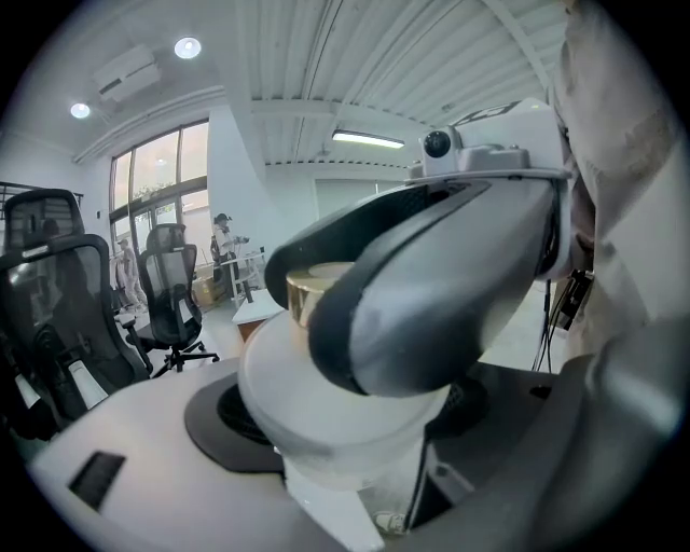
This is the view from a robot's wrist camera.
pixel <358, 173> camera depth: 3.60 meters.
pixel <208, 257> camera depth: 2.95 meters.
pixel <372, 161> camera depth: 3.37 meters.
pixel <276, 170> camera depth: 2.98 meters.
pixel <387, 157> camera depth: 3.17 meters.
